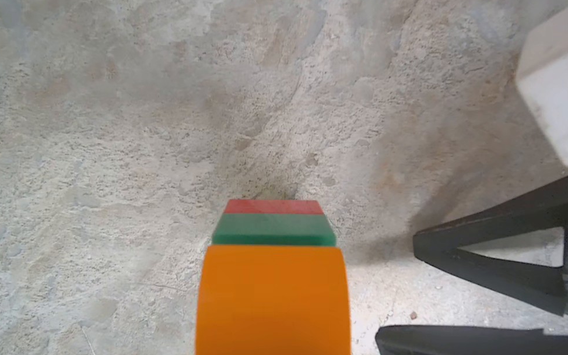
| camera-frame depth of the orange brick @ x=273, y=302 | 3.1 inches |
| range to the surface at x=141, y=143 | 7.2 inches |
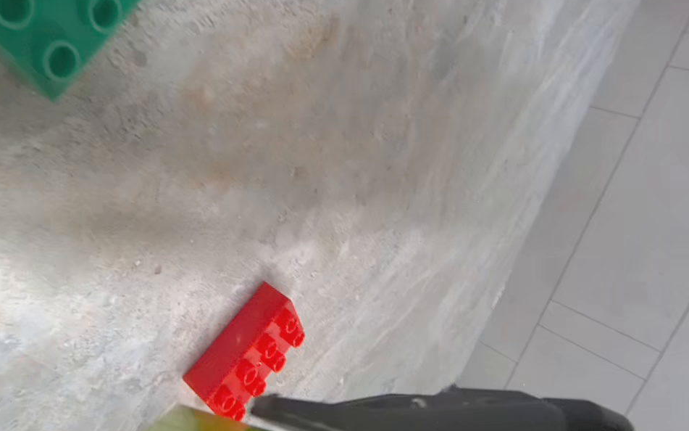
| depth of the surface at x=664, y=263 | 26.7 inches |
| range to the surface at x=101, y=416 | 7.5 inches |
